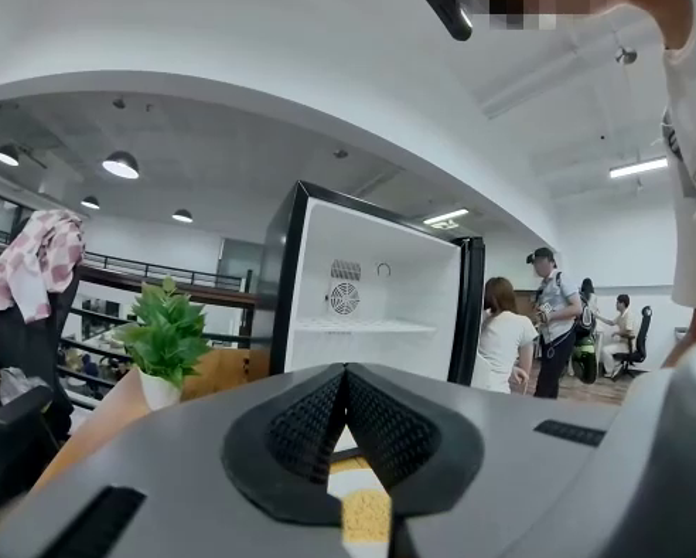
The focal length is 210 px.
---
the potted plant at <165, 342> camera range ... 0.35 meters.
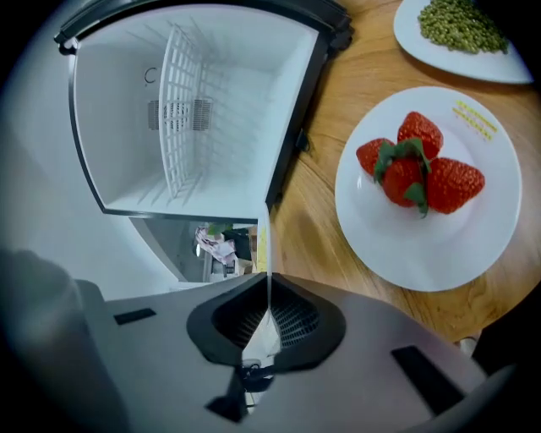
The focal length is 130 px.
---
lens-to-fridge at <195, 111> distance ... 0.27 meters.
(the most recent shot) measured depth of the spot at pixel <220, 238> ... 1.10 meters.
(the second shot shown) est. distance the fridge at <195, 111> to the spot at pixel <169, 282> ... 3.70 meters.
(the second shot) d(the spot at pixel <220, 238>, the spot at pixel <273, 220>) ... 0.90 meters.
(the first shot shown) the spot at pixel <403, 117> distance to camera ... 1.38 meters.
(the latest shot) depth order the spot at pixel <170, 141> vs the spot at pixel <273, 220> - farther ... The spot at pixel <273, 220>.
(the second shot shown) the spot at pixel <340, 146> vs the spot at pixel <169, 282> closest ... The spot at pixel <340, 146>.
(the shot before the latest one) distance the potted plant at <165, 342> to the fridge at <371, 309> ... 0.50 meters.
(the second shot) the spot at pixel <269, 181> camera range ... 0.25 meters.
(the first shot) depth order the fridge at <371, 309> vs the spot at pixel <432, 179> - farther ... The spot at pixel <432, 179>.
